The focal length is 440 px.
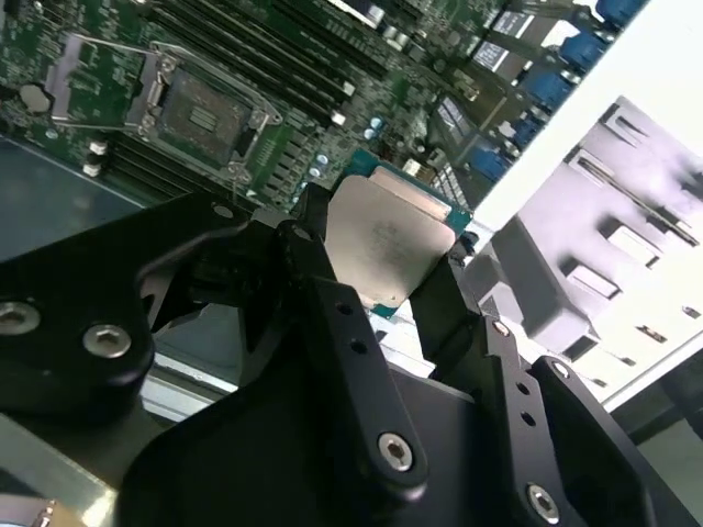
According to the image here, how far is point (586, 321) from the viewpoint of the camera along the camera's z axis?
263mm

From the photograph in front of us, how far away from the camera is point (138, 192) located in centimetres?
36.1

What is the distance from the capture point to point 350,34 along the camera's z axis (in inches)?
11.59

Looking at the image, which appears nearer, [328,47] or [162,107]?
[328,47]

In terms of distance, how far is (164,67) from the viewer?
305 millimetres

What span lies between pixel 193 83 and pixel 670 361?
539 mm

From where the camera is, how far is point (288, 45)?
0.980 ft

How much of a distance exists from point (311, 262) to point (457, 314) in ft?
0.17

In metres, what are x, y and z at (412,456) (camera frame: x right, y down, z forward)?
(0.009, 0.028, 0.062)

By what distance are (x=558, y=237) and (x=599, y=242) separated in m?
0.04

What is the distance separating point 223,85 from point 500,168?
21.1cm

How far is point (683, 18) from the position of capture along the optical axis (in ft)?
0.51

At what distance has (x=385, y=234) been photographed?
0.14 metres

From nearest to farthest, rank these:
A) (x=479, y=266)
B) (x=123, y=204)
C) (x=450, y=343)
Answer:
(x=450, y=343) → (x=123, y=204) → (x=479, y=266)

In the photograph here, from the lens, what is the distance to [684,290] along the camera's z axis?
0.42 meters

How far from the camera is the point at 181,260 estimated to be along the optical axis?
8.8 cm

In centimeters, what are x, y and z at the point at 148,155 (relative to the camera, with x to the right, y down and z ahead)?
(-16.0, -8.4, 34.4)

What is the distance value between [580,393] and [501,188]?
10.8cm

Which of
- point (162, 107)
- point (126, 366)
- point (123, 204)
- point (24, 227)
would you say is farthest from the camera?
point (123, 204)

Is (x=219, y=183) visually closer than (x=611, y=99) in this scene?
No

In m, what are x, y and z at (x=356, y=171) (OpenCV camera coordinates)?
(0.002, -0.027, 0.133)

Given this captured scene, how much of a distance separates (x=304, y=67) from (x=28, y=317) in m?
0.29

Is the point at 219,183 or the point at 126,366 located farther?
the point at 219,183
